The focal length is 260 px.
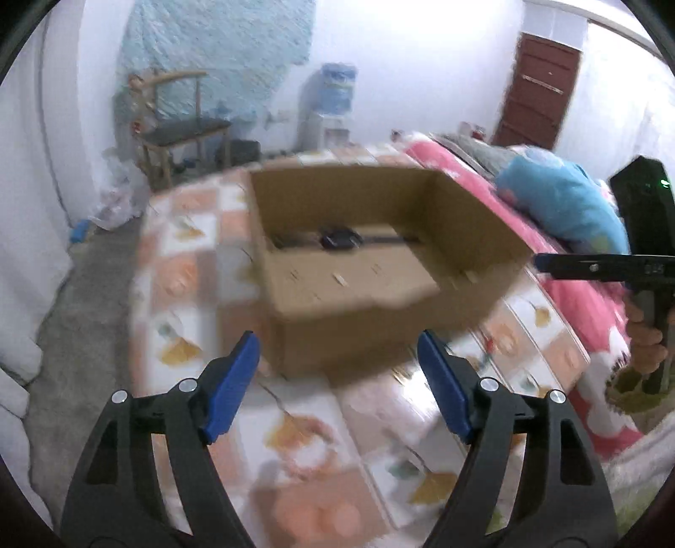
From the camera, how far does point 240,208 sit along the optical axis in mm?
420

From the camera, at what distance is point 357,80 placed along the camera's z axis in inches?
64.32

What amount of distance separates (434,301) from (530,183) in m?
0.54

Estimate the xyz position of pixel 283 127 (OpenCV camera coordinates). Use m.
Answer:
(-0.427, -1.069, 1.739)

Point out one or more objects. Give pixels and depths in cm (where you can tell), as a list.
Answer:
- blue pillow (561, 202)
- open cardboard box (359, 291): 32.0 cm
- pink blanket (591, 304)
- checked orange-and-white cloth (304, 430): 19.5 cm
- water dispenser (333, 101)
- black wristwatch (342, 239): 36.6 cm

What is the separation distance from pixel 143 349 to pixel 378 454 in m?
0.27

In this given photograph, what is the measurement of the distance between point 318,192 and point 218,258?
16.5cm

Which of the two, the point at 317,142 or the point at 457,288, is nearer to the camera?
the point at 457,288

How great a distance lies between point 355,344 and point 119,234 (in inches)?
54.05

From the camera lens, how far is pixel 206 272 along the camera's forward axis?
0.31 meters

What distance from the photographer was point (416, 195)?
1.339ft

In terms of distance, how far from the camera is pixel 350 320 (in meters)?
0.17

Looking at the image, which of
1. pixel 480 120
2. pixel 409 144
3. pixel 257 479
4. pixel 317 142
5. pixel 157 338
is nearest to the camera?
pixel 257 479

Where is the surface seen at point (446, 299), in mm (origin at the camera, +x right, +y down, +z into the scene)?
(91, 27, 206)

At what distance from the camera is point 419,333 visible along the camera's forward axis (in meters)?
0.25

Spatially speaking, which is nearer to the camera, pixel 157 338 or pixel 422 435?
pixel 422 435

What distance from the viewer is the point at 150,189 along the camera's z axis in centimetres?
116.2

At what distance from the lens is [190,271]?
0.985ft
